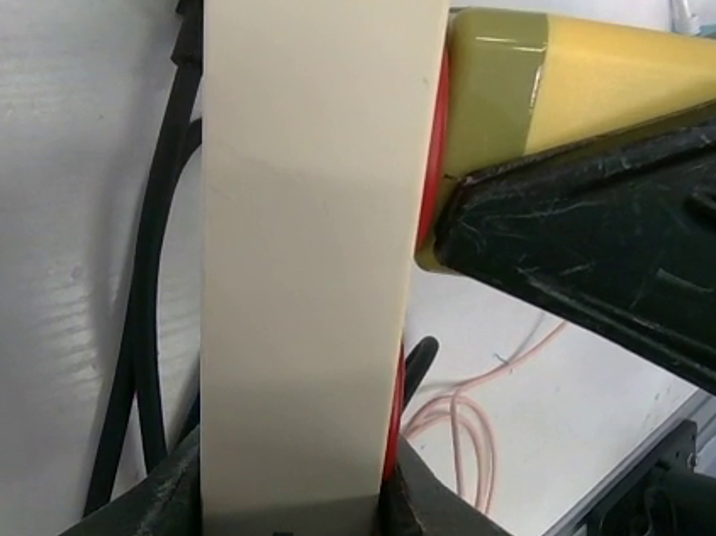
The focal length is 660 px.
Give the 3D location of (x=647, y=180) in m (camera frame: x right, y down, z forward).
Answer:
(0.040, -0.012, 0.094)

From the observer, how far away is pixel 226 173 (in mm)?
84

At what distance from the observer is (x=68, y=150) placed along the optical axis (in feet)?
0.593

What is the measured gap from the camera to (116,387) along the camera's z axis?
193 millimetres

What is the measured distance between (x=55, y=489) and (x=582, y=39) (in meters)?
0.177

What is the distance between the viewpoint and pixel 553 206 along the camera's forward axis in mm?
95

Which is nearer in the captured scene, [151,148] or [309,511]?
[309,511]

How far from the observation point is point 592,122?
0.098 m

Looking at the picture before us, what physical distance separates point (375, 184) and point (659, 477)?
520 millimetres

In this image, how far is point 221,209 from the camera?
0.085m

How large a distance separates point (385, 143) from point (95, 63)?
5.16 inches

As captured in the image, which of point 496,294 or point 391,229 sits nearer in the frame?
point 391,229

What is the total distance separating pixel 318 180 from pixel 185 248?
0.439 feet

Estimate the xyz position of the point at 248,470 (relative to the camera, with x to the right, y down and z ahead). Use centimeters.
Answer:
(-1.6, 3.0, 9.7)

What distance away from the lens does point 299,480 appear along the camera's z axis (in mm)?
98

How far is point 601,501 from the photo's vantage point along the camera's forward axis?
0.474 m

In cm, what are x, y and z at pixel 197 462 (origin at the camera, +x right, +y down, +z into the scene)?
(-2.9, 3.5, 11.4)

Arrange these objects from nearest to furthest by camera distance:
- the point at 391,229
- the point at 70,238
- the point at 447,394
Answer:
1. the point at 391,229
2. the point at 70,238
3. the point at 447,394

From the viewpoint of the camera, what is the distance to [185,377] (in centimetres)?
21.3

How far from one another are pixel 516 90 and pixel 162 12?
13.8 centimetres

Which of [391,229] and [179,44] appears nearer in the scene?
[391,229]

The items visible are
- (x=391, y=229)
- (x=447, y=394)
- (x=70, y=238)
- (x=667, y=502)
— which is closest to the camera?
(x=391, y=229)
